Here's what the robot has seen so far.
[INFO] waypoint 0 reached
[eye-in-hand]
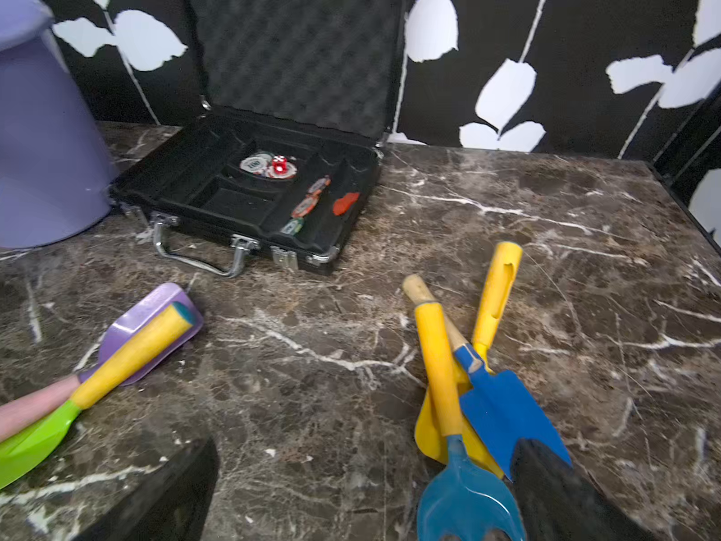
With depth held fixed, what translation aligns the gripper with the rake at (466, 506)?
To aim the arm at the rake at (466, 506), jog it 7.2 cm to the right and 13.6 cm down.

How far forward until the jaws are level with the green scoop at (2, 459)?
Along the tool axis, the green scoop at (2, 459) sits beyond the tool tip by 7.7 cm.

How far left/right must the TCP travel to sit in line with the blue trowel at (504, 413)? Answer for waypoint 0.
Seen from the wrist camera, the blue trowel at (504, 413) is offset from the fingertips by 11.3 cm to the right.

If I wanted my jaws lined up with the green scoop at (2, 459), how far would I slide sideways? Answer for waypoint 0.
With respect to the gripper tips, the lateral displacement of the green scoop at (2, 459) is 26.1 cm to the left.

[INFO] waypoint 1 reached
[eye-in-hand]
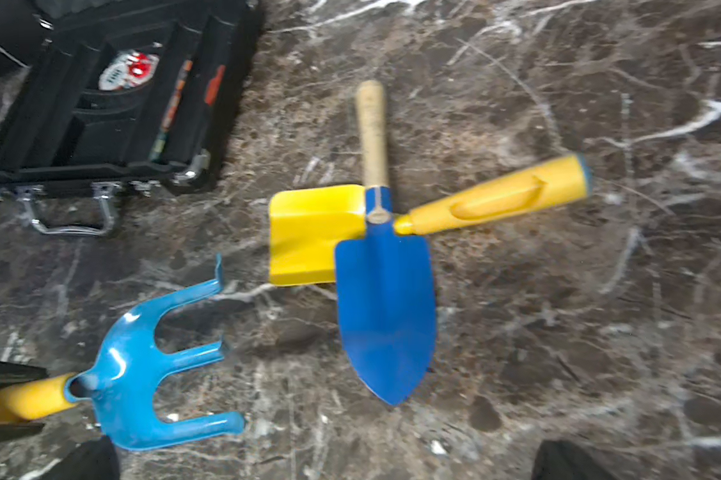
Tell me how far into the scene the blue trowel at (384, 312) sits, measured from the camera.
From the viewpoint of this photo, the blue trowel at (384, 312) is 26.4 cm away.

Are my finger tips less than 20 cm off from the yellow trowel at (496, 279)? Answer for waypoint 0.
no

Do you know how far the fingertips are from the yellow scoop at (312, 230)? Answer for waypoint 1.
The separation between the fingertips and the yellow scoop at (312, 230) measures 21.0 cm.

